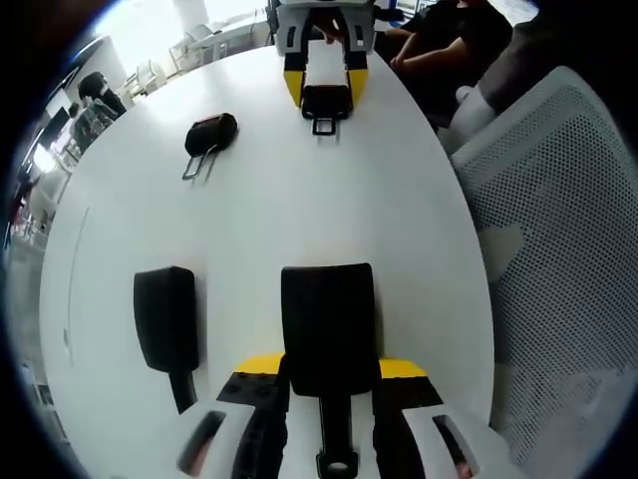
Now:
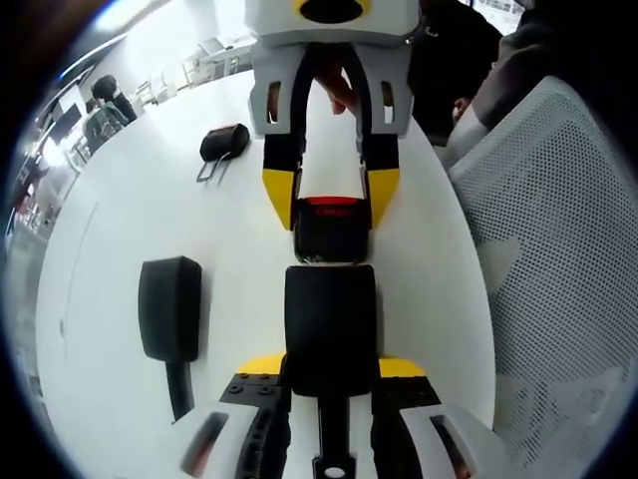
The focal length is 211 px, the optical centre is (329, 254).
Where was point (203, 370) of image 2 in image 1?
[205, 377]
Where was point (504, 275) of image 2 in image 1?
[506, 264]
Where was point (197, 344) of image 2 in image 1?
[197, 351]
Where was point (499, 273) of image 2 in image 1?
[501, 261]
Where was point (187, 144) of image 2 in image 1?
[173, 138]
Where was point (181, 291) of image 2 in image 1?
[175, 302]
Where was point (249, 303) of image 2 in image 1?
[245, 308]
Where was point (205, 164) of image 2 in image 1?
[191, 159]
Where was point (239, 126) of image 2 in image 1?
[225, 115]
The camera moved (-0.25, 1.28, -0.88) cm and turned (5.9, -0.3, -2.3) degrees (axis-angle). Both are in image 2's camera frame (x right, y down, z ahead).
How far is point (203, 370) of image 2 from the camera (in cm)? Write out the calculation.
Same point in image 1: (205, 377)
Lens distortion: too large to triangulate
Depth by eye ≈ 11.2 cm
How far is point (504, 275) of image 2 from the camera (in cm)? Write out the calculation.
Same point in image 1: (506, 264)
Lens distortion: too large to triangulate
Depth by eye ≈ 14.1 cm
